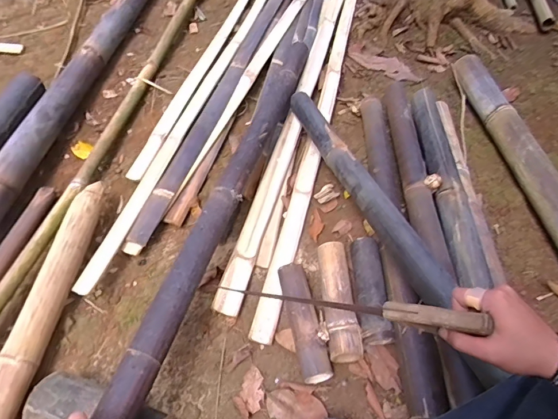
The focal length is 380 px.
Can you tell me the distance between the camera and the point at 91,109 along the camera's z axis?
3.747 feet

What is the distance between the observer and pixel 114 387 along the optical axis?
584 millimetres

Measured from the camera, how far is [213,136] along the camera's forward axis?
3.527 ft

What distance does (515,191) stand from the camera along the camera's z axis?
964 mm

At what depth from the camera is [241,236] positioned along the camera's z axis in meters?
0.92

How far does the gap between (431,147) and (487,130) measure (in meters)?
0.23

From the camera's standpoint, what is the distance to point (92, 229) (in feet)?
2.85

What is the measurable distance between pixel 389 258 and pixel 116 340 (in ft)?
1.92

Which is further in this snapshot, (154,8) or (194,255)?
(154,8)

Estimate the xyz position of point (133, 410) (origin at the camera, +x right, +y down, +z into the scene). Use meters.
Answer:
(-0.213, 0.295, 0.576)

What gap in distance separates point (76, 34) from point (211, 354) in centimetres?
121.0

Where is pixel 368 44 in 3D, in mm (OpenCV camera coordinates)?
(350, -646, 1470)

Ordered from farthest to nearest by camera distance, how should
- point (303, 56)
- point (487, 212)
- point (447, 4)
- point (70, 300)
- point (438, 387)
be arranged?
1. point (447, 4)
2. point (303, 56)
3. point (487, 212)
4. point (70, 300)
5. point (438, 387)

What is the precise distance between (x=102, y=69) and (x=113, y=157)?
1.179ft

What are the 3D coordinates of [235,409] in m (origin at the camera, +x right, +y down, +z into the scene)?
(-0.078, 0.367, 0.708)

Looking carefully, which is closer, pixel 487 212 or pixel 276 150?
pixel 487 212

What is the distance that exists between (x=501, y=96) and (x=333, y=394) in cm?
94.7

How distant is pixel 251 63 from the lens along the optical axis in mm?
1260

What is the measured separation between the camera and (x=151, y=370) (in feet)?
2.01

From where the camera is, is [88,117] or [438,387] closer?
[438,387]

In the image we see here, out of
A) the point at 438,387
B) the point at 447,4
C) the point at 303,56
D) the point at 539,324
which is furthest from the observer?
the point at 447,4

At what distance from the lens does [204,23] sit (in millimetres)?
1508

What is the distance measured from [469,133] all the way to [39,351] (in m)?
1.17
